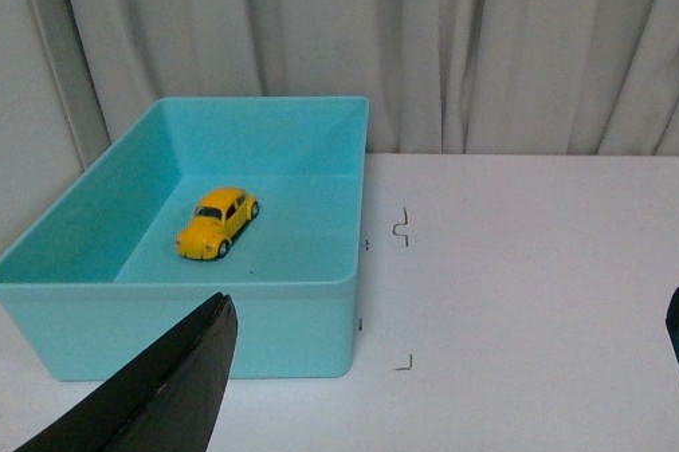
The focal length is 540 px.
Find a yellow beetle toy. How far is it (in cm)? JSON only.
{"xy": [218, 224], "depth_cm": 49.9}
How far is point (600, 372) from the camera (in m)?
0.401
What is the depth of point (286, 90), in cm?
61.4
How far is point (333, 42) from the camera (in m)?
0.588
